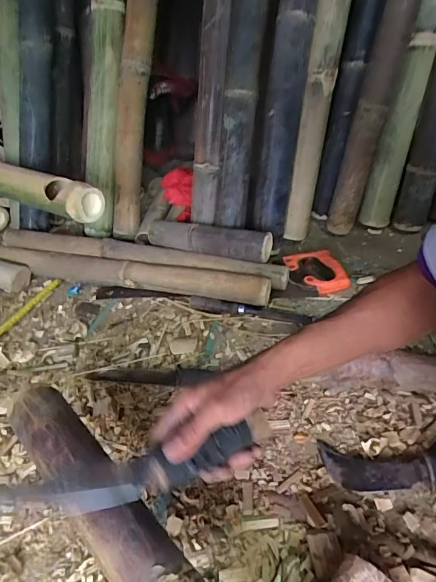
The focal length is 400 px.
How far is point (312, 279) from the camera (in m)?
0.81
